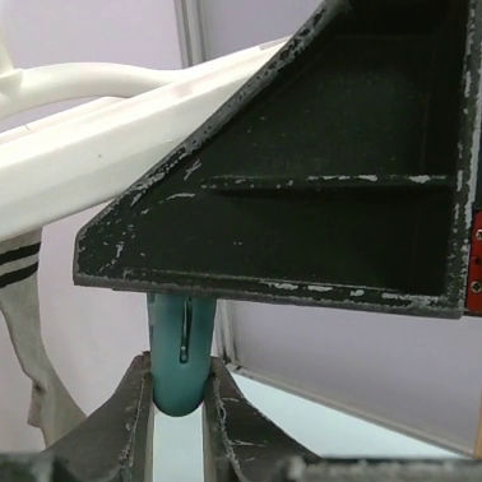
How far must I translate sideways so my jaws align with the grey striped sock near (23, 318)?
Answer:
Left: 13.2 centimetres
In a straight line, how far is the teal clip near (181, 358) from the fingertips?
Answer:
2.6 centimetres
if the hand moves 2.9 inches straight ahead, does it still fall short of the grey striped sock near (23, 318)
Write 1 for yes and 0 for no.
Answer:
1
